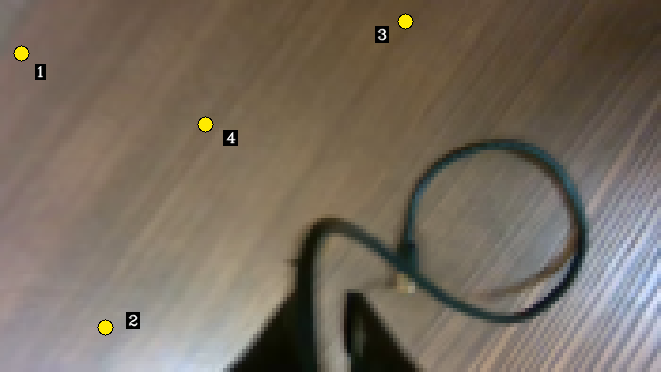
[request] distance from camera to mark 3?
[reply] 0.254 m
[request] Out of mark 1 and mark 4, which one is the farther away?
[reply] mark 1
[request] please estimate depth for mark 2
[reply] 0.263 m
